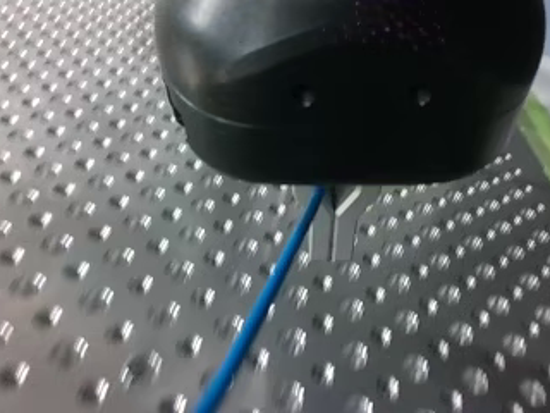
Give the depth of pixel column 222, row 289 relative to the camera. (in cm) About 17 centimeters.
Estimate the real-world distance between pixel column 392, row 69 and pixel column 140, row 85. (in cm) About 24 centimeters.
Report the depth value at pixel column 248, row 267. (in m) About 0.18 meters.
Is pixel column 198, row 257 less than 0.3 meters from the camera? Yep.
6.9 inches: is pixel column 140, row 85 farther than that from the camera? Yep.
